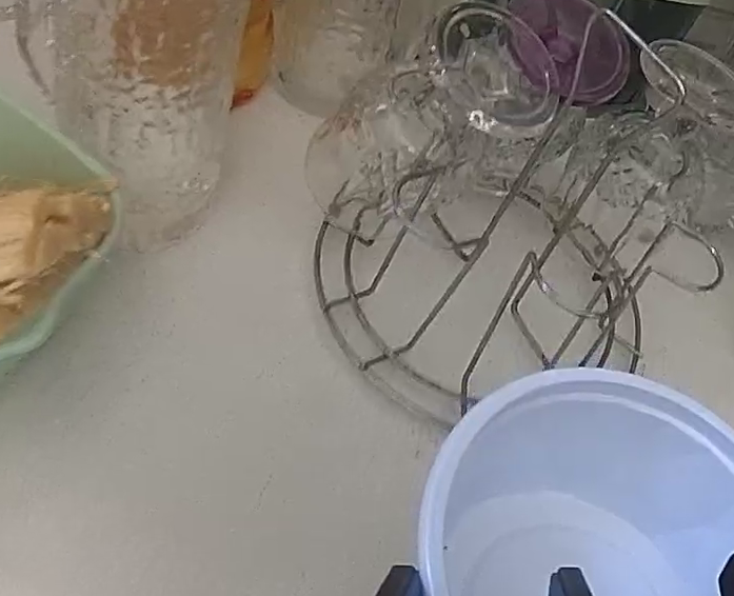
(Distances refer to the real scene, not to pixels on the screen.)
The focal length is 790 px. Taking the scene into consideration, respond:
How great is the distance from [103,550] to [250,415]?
83 millimetres

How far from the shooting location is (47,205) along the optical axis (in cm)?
24.6

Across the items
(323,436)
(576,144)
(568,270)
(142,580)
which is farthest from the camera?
(568,270)

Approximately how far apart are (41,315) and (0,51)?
0.245 meters

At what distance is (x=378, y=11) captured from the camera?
0.359m

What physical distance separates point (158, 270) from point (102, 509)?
115mm

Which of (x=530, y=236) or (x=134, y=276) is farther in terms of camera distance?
(x=530, y=236)

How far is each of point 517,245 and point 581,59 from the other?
125mm

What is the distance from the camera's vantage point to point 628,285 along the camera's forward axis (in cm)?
41.5

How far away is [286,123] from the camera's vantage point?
1.406ft

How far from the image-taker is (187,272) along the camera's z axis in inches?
14.10

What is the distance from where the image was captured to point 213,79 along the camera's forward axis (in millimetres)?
304

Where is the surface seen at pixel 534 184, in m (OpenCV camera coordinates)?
(0.080, -0.056, 0.378)

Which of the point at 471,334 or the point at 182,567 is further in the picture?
the point at 471,334

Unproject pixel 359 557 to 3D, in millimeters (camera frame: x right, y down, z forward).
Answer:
(-4, 101, 299)

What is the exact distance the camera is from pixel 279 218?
0.389 m

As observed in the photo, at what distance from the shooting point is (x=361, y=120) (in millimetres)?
325

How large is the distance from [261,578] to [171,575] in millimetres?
35

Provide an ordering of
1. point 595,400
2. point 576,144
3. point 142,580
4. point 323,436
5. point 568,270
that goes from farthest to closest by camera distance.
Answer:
point 568,270
point 576,144
point 323,436
point 142,580
point 595,400

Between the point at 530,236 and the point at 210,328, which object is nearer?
the point at 210,328

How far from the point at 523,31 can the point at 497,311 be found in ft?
0.458

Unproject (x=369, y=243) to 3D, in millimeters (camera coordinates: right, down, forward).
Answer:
(1, -26, 383)

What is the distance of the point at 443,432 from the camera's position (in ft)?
1.116
